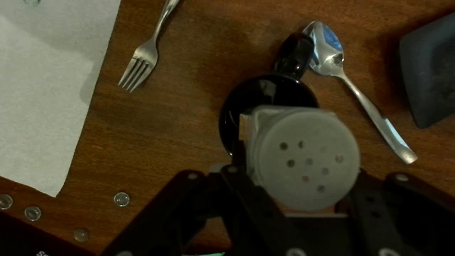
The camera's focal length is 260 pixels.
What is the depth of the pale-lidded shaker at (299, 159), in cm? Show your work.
True size ≈ 5.2 cm
Endpoints: (246, 159), (360, 159)
Size in the image = 360 - 246 = 114 px
Depth = focal length · true size / size in the image = 260 · 5.2 / 114 = 11.9 cm
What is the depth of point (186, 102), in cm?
29.5
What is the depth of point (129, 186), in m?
0.319
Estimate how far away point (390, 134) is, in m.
0.302
